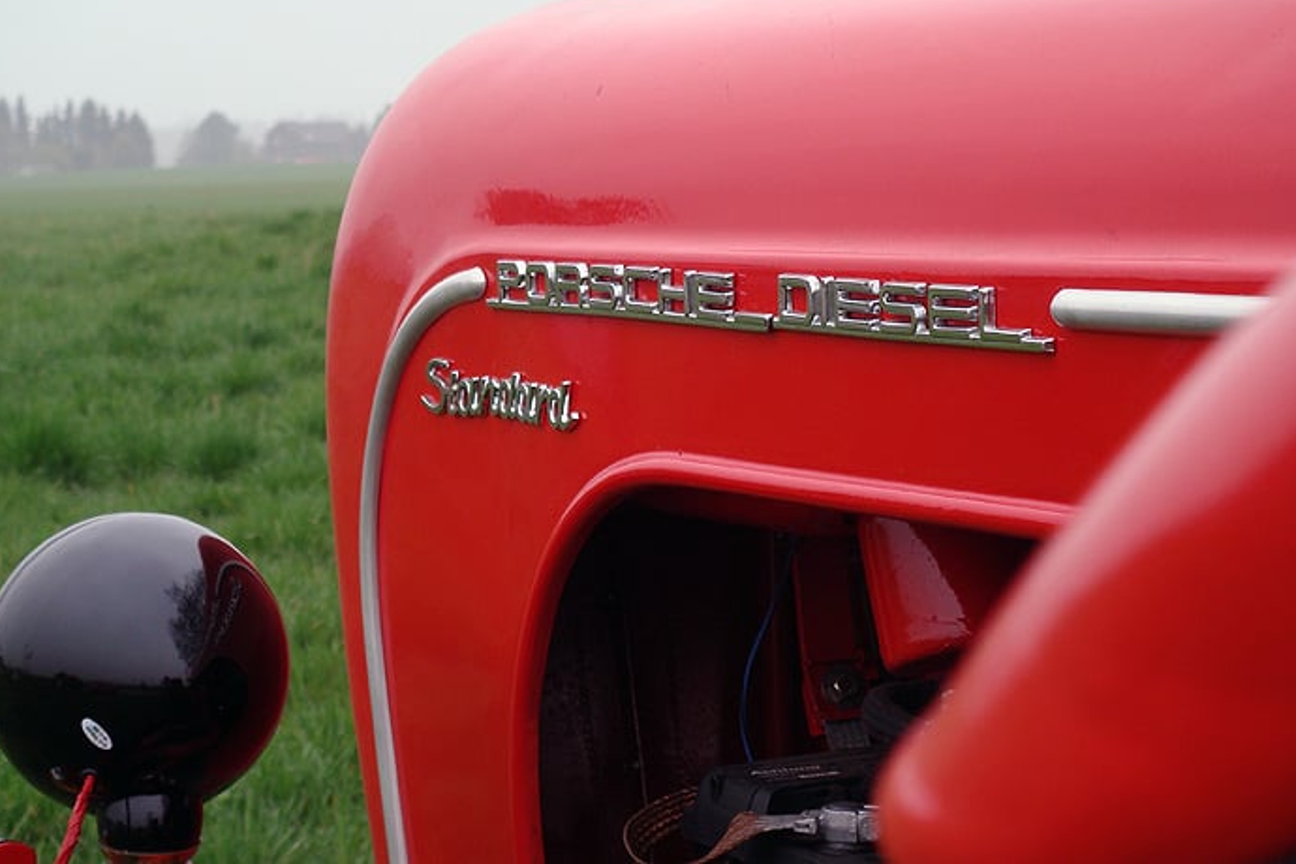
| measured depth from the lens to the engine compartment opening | 1.68 m |
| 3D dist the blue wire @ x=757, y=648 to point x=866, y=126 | 0.40 m |
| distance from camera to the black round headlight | 1.67 m |
